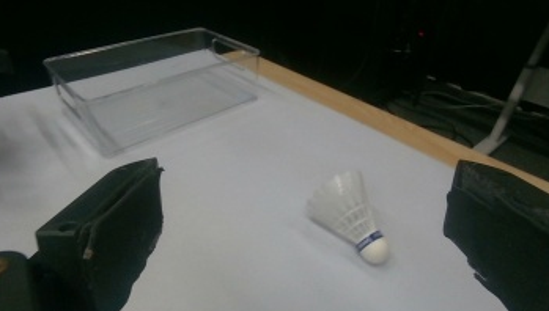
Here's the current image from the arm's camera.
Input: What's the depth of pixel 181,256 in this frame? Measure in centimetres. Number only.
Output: 29.8
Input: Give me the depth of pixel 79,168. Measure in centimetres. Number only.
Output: 38.8
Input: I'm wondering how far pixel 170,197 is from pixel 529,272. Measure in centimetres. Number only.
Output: 33.4
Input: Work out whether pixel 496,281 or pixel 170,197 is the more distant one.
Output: pixel 170,197
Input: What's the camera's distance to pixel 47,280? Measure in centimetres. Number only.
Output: 6.0
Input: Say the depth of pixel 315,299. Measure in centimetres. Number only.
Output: 27.2
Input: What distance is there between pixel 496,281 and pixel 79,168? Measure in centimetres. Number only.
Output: 41.6
